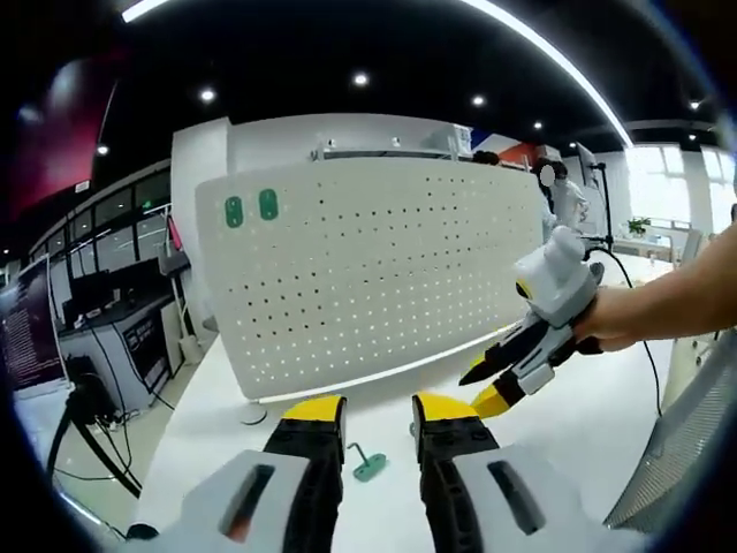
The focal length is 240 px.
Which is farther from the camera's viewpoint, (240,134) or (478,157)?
(240,134)

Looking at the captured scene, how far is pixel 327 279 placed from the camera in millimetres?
357

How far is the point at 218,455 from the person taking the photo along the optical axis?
223 millimetres

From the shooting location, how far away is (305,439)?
71 millimetres

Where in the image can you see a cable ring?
(253, 414)

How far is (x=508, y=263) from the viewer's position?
18.69 inches

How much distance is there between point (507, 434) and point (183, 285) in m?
2.786

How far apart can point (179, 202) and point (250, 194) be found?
98.84 inches

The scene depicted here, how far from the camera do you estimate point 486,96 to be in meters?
2.453

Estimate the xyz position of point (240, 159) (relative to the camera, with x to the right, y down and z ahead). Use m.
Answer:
(-1.540, -1.401, 2.215)

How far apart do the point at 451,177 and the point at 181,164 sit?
9.193 feet

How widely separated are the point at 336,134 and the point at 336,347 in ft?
9.507

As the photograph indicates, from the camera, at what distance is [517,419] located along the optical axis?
250 mm

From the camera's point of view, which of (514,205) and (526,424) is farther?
(514,205)

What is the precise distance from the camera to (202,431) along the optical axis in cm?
26.3

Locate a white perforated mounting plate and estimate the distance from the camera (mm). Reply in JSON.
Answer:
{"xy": [369, 271], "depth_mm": 376}

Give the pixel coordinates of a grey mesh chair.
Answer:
(691, 449)

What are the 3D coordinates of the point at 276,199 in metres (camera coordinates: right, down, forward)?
(-0.139, -0.117, 0.313)

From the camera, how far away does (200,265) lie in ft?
6.627
